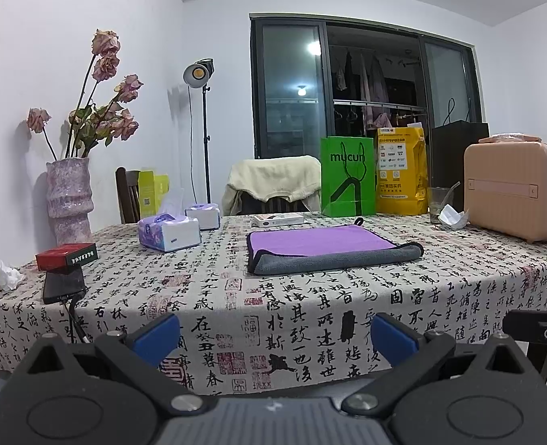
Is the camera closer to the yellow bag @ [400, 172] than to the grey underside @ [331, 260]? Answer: No.
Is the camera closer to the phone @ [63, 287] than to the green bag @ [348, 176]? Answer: Yes.
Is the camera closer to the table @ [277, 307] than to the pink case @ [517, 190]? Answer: Yes.
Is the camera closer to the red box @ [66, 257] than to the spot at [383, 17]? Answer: Yes.
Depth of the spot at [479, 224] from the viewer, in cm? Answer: About 67.0 centimeters.
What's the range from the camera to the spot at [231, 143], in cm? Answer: It's about 221.8 centimeters away.
